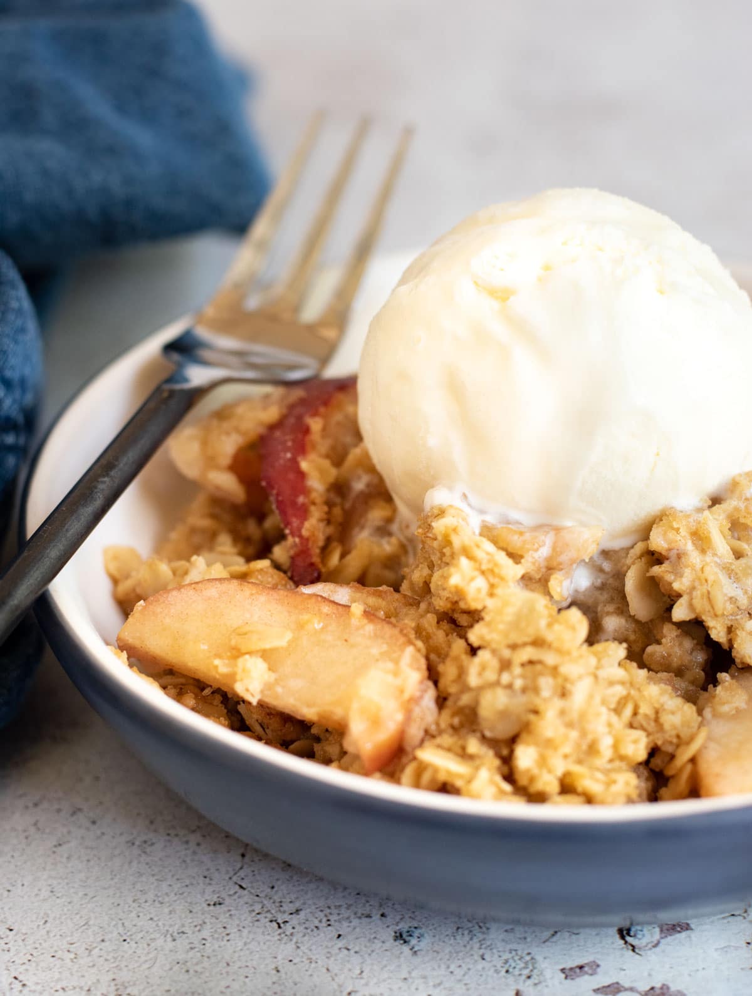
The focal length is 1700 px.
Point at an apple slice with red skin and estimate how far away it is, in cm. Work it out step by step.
Pixel: (294, 658)
Endpoints: (135, 607), (434, 709)
Size in the image = √((434 − 135)² + (709 − 607)²) = 316 px
True size ≈ 4.7 cm
Depth = focal length × true size ÷ size in the image = 1700 × 4.7 ÷ 316 = 25.3 cm
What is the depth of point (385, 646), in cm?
24.9
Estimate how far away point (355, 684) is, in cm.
24.4
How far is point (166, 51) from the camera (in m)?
0.435
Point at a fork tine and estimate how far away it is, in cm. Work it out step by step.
Pixel: (363, 246)
Endpoints: (327, 334), (410, 126)
Size in the image = √((410 − 327)² + (334 − 126)²) = 224 px
True size ≈ 4.8 cm
Depth = focal length × true size ÷ size in the image = 1700 × 4.8 ÷ 224 = 36.4 cm
